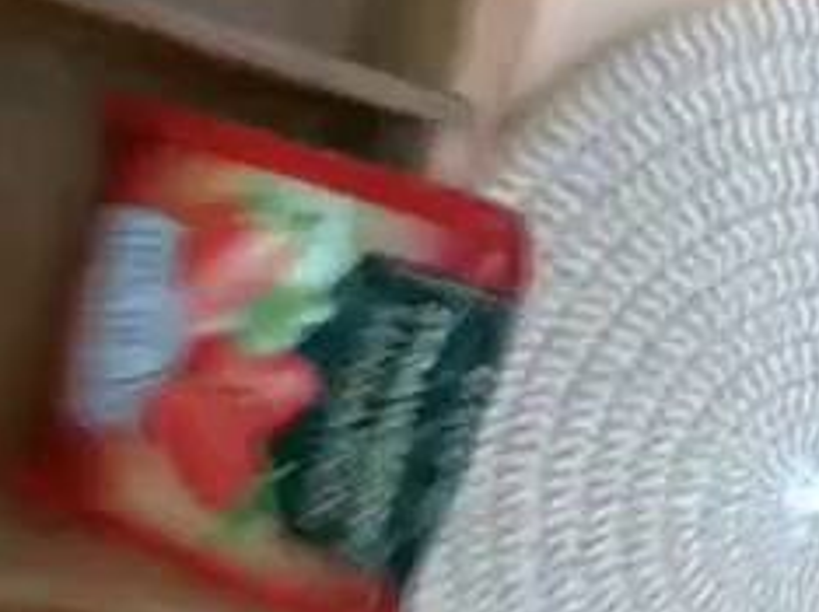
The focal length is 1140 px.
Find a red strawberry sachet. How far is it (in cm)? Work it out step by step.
Location: (299, 288)
Opposite edges: (203, 577), (330, 155)
Span in the image = √((330 - 203)² + (577 - 155)²) = 441 px
Actual span ≈ 6.2 cm
Distance from the camera = focal length · actual span / span in the image = 1140 · 6.2 / 441 = 16.0 cm
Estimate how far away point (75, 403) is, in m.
0.176
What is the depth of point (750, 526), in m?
0.241
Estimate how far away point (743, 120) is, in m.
0.215
